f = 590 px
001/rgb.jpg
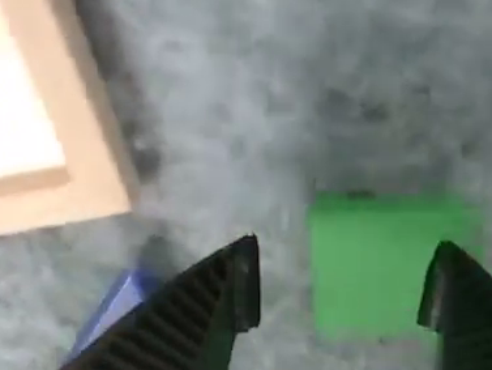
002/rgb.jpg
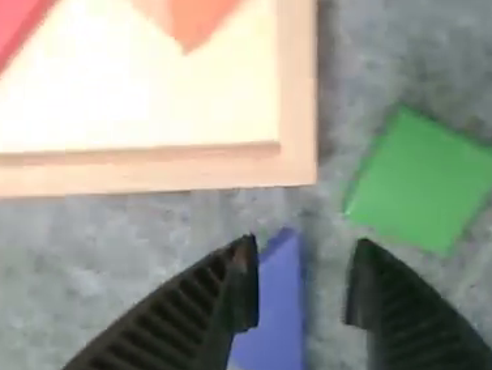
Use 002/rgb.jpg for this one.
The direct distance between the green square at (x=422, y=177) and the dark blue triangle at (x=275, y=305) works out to 0.059m.
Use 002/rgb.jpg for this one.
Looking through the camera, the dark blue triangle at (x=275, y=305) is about 0.183m away.
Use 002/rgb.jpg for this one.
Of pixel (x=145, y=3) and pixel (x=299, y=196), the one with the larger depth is pixel (x=299, y=196).
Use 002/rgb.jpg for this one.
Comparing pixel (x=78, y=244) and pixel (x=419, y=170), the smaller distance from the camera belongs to pixel (x=419, y=170).
